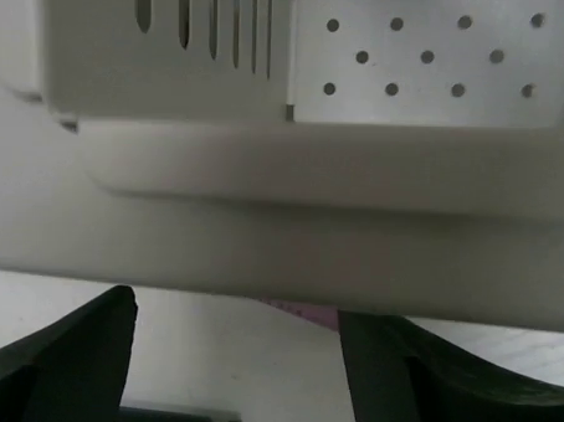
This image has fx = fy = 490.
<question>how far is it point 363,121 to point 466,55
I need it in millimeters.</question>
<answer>Straight line: 36 mm.</answer>
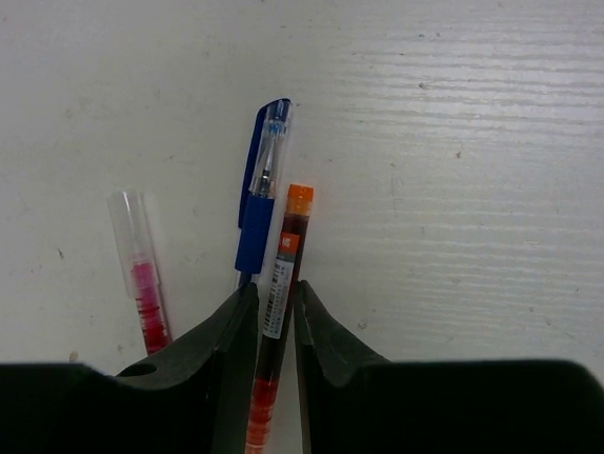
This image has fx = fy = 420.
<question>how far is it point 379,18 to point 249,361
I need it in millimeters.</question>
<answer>Straight line: 124 mm.</answer>
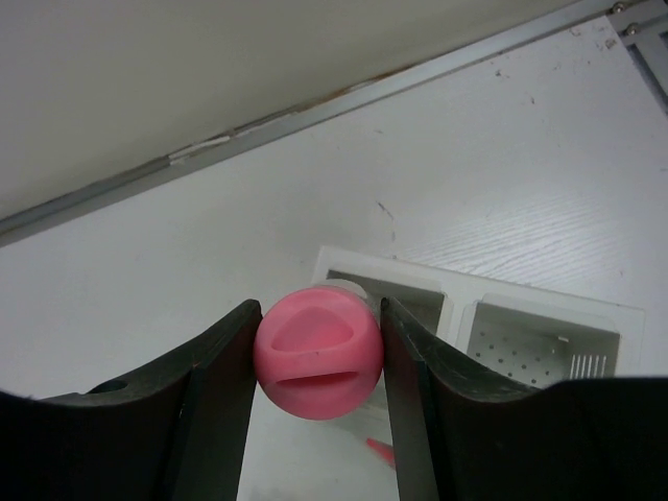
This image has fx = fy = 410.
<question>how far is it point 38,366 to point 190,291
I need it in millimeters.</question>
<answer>Straight line: 207 mm.</answer>
